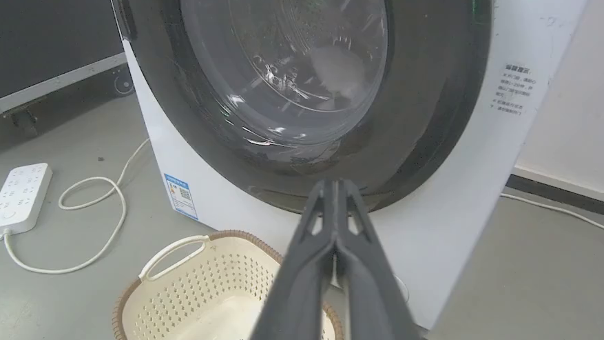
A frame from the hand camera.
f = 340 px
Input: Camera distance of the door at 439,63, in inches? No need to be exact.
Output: roughly 11 in
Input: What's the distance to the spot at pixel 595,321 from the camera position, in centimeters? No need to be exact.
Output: roughly 59 cm
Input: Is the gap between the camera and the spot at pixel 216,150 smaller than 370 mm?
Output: no
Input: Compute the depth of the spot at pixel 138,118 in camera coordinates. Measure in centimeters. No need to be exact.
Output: roughly 120 cm
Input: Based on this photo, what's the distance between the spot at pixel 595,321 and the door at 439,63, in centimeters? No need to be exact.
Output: roughly 67 cm
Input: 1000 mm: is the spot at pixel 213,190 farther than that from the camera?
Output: no
